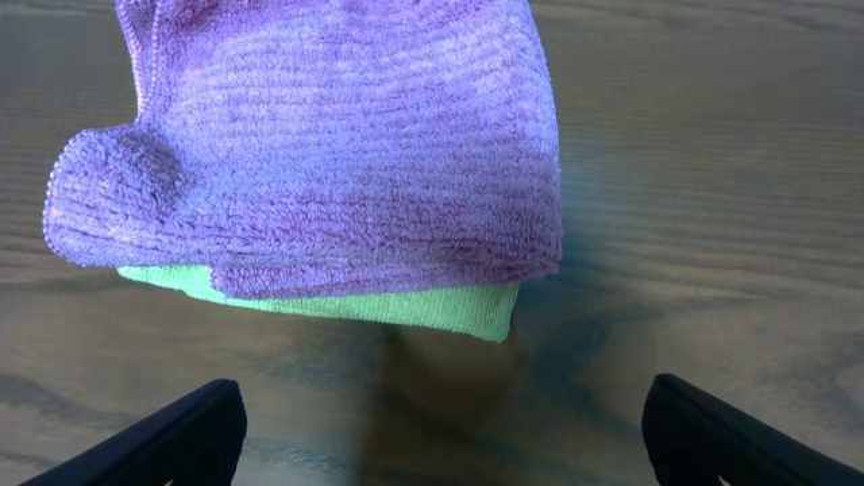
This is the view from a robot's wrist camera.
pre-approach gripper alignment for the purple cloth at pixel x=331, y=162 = Left 0.035 m, up 0.031 m.
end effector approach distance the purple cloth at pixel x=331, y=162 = 0.077 m.
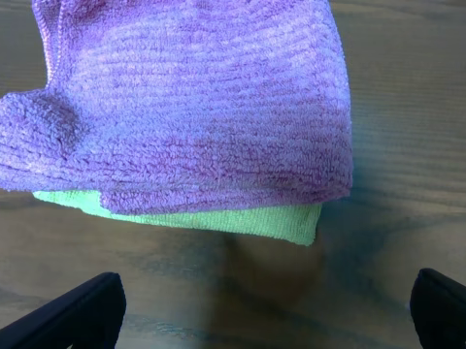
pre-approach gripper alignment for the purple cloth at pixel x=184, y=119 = Left 0.035 m, up 0.031 m.
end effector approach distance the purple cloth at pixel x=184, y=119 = 0.073 m.
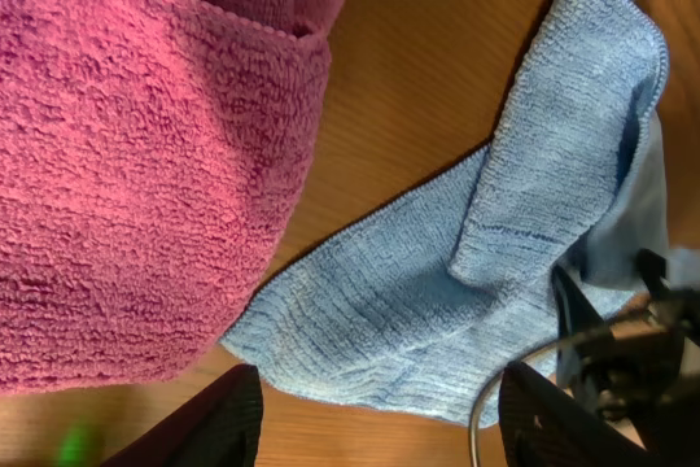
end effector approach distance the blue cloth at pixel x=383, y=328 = 0.143 m.
